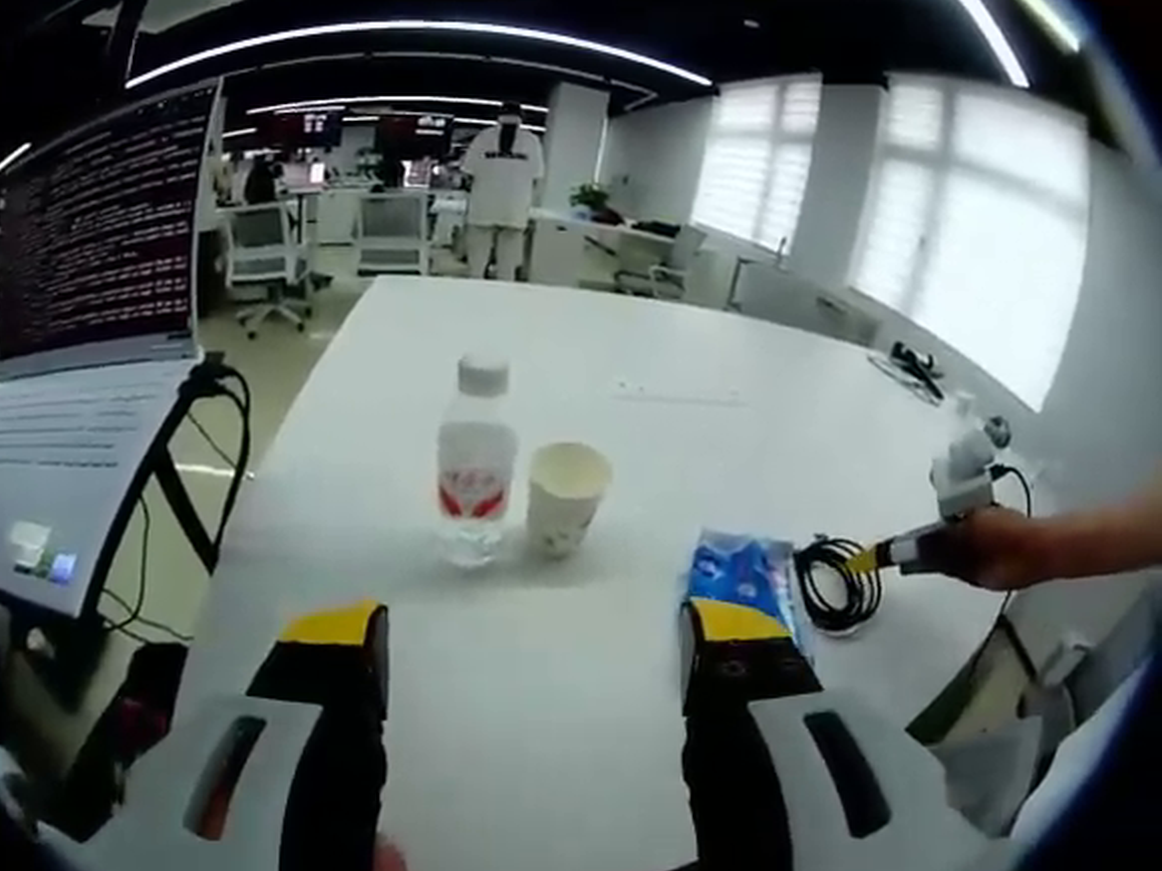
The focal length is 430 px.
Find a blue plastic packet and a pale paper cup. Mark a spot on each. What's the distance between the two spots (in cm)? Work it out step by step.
Blue plastic packet: pixel (745, 570), depth ≈ 32.4 cm
Pale paper cup: pixel (564, 494), depth ≈ 31.4 cm
Offset in the image plane ≈ 17.9 cm
Depth offset = 32.4 − 31.4 = 1.0 cm
Total distance = √(offset in the image plane² + depth offset²) = √(17.9² + 1.0²) = 17.9 cm
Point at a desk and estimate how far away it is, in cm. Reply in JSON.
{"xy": [683, 376], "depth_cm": 74.6}
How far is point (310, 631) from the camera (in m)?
0.086
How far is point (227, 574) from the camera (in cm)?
27.4
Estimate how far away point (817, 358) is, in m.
1.055
